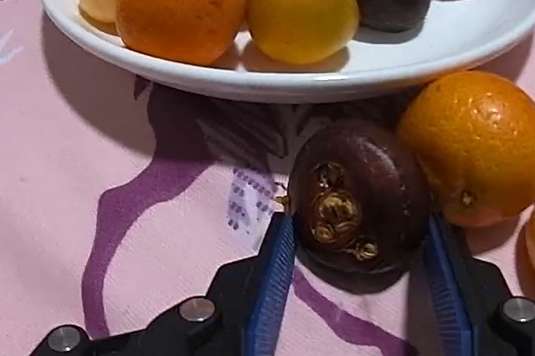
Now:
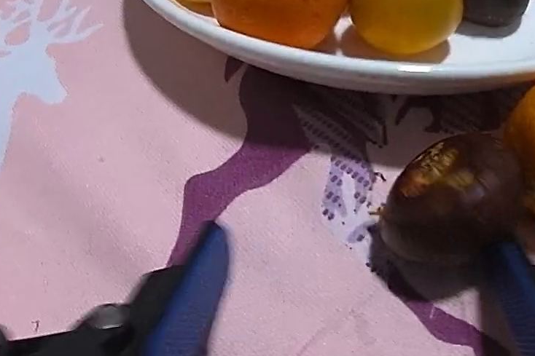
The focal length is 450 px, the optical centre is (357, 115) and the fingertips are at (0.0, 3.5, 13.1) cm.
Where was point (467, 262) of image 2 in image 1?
[371, 265]
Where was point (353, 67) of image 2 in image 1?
[249, 80]
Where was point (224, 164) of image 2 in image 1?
[135, 179]
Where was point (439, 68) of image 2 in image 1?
[336, 76]
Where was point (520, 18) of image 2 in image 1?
[421, 22]
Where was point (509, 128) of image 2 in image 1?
[402, 132]
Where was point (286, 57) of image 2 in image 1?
[184, 74]
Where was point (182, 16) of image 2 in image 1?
[88, 38]
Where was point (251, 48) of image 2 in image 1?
[151, 67]
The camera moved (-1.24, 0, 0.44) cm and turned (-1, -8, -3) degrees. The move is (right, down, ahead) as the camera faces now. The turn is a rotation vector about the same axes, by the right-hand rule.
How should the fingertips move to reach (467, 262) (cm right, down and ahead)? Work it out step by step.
Match in image 1: (371, 265)
Lens distortion: too large to triangulate
Depth by eye ≈ 12.2 cm
Right of the camera ≈ 3.2 cm
Down from the camera ≈ 4.2 cm
From the fingertips = (right, down, depth) - fingertips = (3.2, 4.2, 12.2) - (0.0, 3.5, 13.1) = (3.2, 0.7, -0.9) cm
Would closing now pinch that exact spot? maybe
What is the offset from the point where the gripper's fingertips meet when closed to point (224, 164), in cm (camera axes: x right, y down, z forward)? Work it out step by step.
Match in image 1: (135, 179)
Lens distortion: too large to triangulate
Depth by eye ≈ 14.0 cm
Right of the camera ≈ -4.3 cm
Down from the camera ≈ 1.6 cm
From the fingertips = (right, down, depth) - fingertips = (-4.3, 1.6, 14.0) - (0.0, 3.5, 13.1) = (-4.3, -1.9, 0.9) cm
Would closing now pinch that exact spot? maybe
